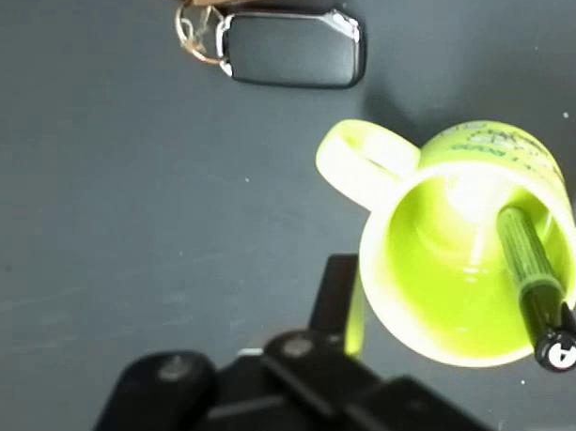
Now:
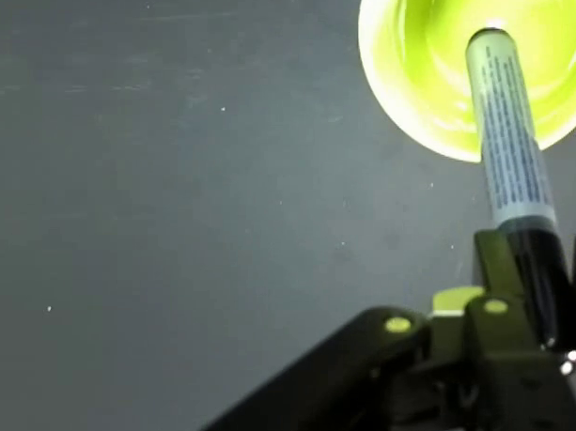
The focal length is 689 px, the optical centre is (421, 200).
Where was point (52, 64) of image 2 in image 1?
[100, 312]
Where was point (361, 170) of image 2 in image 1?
[394, 358]
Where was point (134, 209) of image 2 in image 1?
hidden
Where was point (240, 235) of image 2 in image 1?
hidden
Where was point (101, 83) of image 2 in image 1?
[147, 321]
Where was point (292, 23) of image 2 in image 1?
[310, 247]
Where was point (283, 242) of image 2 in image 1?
hidden
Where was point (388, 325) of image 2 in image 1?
on the gripper
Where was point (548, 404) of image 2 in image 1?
on the gripper
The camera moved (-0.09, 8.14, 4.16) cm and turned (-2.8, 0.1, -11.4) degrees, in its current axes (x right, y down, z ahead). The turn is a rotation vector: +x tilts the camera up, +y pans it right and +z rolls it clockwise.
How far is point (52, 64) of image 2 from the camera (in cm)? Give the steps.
Same point in image 1: (100, 312)
Lens distortion: small
With the camera's turn undone = (100, 312) rotated by (2.8, -0.1, 11.4) degrees = (88, 213)
Shift in y = 213 - 64 = 149 px
Pixels from centre = 213 - 200 = 13 px
Depth = (focal length * move down - pixels from centre * move ahead) / shift = (689 * 8.14 - 13 * 4.16) / 149 = (5608.46 - 54.08) / 149 = 5554.38 / 149 = 37.3 cm
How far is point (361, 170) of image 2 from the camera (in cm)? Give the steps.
Same point in image 1: (394, 358)
Lens distortion: small
With the camera's turn undone = (394, 358) rotated by (2.8, -0.1, 11.4) degrees = (366, 315)
Shift in y = 315 - 170 = 145 px
Pixels from centre = 315 - 200 = 115 px
Depth = (focal length * move down - pixels from centre * move ahead) / shift = (689 * 8.14 - 115 * 4.16) / 145 = (5608.46 - 478.4) / 145 = 5130.06 / 145 = 35.4 cm
